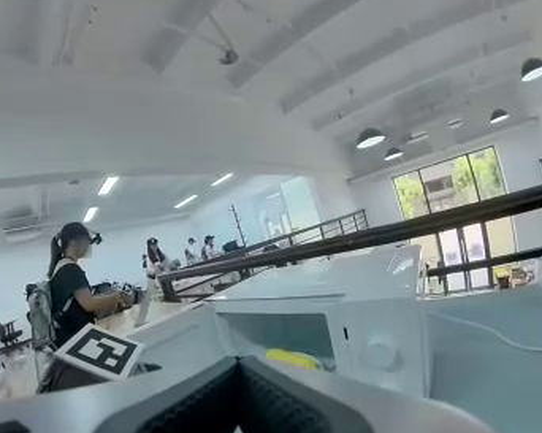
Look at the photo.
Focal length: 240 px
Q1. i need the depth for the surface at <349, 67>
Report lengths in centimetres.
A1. approx. 388 cm

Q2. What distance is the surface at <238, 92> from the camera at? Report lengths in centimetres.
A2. approx. 392 cm

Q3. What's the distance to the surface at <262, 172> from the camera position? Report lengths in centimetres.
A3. approx. 420 cm

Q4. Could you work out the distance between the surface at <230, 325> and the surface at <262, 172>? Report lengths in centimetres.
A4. approx. 380 cm

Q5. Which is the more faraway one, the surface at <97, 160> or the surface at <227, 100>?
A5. the surface at <227, 100>

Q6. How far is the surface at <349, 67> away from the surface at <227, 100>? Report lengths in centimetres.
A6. approx. 221 cm

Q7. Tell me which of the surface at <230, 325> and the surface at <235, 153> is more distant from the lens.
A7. the surface at <235, 153>

